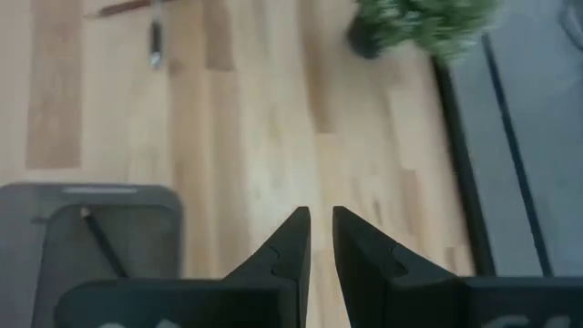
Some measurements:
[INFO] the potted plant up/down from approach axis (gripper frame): up 86 mm
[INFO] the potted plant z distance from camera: 306 mm
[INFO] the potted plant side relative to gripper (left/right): right
